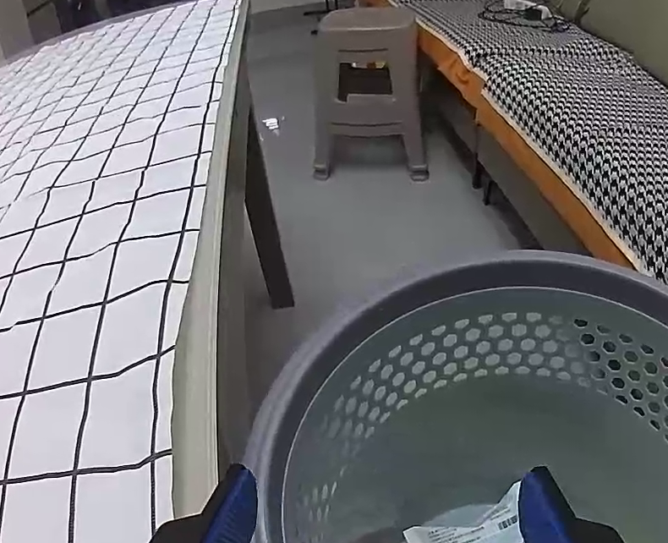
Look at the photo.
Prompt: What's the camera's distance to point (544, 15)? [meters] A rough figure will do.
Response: 1.58 meters

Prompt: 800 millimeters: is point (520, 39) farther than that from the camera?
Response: Yes

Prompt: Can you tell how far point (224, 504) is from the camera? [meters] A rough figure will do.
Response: 0.09 meters

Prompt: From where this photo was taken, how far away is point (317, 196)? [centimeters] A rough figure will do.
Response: 161 centimeters

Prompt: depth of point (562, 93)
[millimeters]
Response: 1034 millimeters

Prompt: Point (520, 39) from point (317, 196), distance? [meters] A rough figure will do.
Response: 0.79 meters

